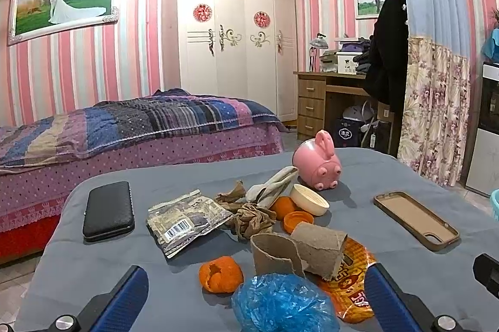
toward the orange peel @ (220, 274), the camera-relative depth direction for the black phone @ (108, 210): closer
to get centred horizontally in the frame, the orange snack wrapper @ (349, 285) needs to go left.
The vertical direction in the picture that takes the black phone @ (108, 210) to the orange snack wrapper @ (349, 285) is down.
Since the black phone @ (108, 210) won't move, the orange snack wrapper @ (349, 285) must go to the left in the image to meet it.
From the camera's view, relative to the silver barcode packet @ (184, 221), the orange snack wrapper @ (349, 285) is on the right.
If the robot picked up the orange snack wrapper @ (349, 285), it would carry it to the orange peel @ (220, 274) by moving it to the left in the frame.
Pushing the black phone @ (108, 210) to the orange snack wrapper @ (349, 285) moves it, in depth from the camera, closer
